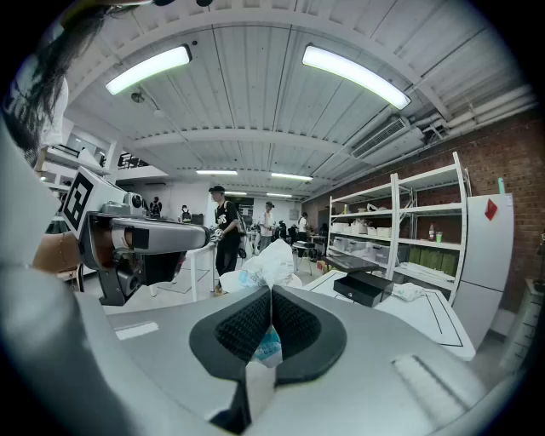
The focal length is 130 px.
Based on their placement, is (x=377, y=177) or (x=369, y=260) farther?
(x=377, y=177)

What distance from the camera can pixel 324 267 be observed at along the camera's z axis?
8.866ft

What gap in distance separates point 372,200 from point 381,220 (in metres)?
0.616

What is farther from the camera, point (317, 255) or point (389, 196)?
point (317, 255)

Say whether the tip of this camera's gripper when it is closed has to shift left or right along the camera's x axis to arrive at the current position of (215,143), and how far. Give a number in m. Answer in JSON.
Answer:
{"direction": "left", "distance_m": 1.311}

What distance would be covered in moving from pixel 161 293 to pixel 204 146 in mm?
3175

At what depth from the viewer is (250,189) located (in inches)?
214.85

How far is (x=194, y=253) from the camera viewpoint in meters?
1.251

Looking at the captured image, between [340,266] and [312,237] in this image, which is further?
[312,237]

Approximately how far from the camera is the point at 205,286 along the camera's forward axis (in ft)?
6.102

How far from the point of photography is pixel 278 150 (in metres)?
2.917

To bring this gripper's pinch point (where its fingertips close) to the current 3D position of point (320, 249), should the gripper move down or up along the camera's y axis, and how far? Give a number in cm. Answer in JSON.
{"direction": "down", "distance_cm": 103.4}

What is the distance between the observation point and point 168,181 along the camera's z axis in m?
4.597

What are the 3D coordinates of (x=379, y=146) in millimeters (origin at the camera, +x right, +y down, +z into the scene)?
(1981, -1353, 1783)

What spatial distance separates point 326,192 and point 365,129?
11.233ft

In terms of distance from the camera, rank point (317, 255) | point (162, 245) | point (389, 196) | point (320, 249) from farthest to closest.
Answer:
point (320, 249) → point (317, 255) → point (389, 196) → point (162, 245)

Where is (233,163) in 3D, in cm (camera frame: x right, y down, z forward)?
(-118.1, -174.9, 368.2)

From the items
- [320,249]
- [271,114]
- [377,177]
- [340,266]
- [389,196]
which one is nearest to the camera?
[340,266]

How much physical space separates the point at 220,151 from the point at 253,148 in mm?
894

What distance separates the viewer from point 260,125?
82.33 inches

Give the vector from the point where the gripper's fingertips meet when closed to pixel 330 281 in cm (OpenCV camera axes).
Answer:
(39.1, 35.0, 64.9)

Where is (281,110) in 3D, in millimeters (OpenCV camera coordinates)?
(148, -1753, 1689)

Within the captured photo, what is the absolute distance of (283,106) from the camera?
5.284 feet

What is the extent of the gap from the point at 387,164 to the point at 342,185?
1835mm

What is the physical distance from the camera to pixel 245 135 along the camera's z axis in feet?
7.173

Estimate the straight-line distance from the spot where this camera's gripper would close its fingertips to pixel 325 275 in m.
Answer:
0.906

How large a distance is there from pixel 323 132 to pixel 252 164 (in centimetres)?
231.4
